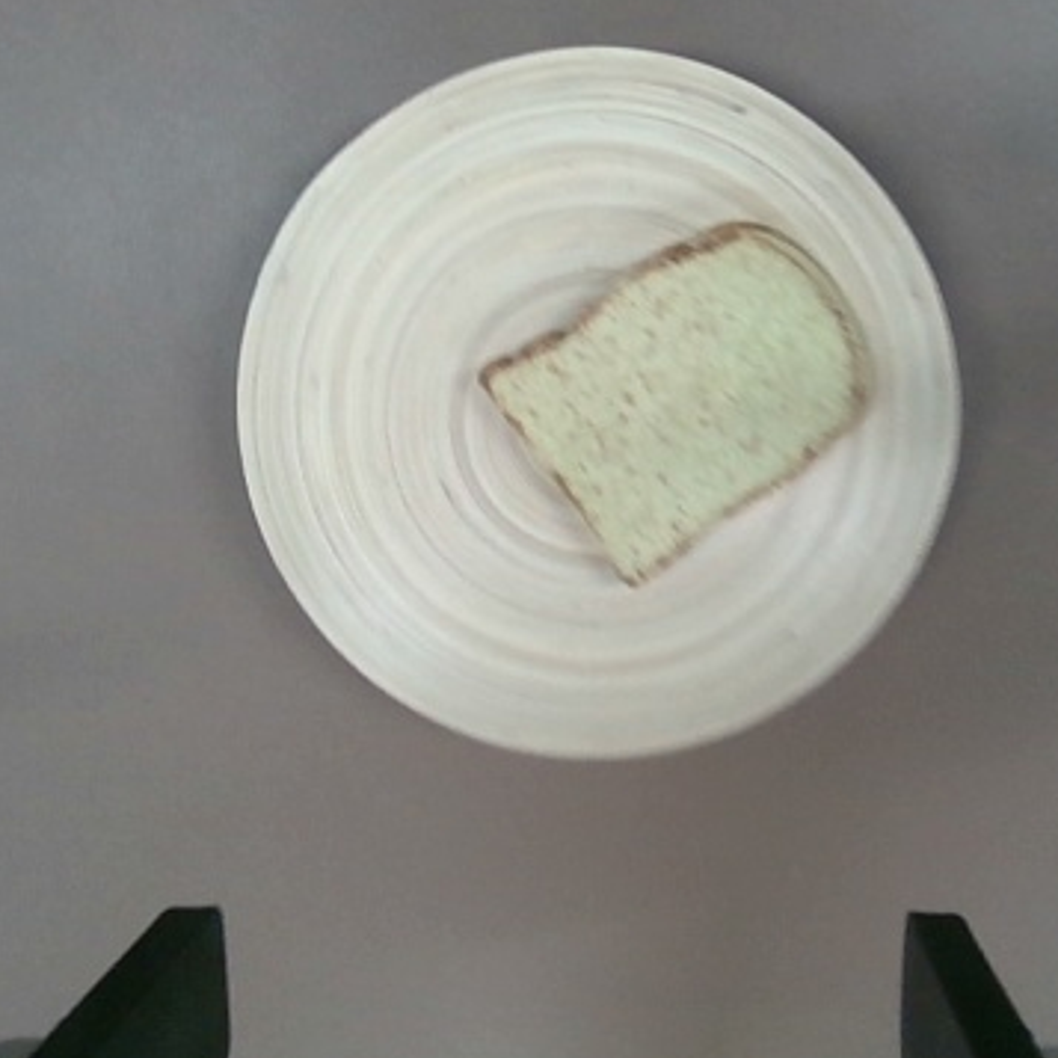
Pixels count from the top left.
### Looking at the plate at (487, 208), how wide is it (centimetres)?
31.8cm

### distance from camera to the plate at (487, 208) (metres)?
0.481m

